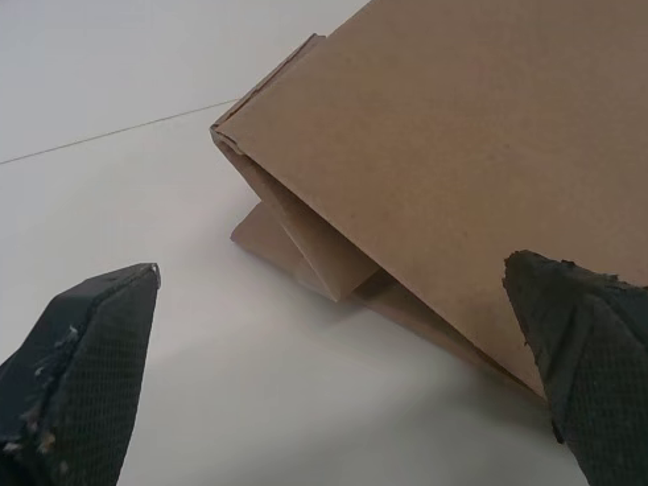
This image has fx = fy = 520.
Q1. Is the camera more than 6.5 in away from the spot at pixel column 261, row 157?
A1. No.

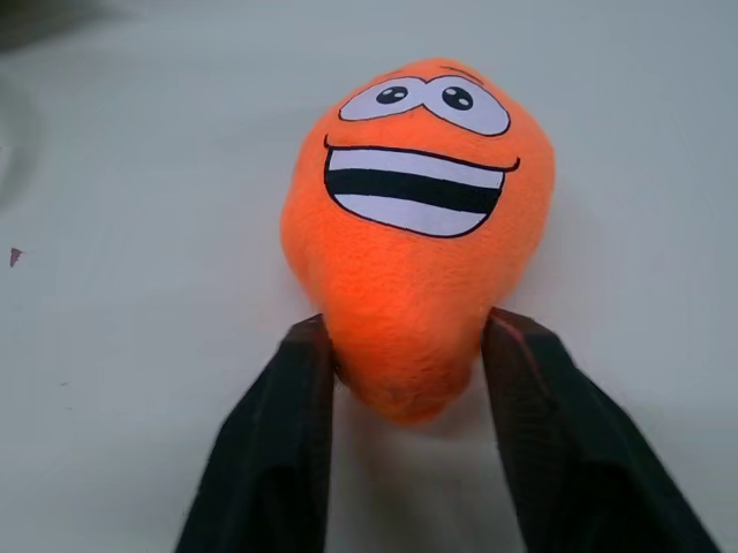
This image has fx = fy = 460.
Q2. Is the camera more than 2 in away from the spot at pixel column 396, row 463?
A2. Yes.

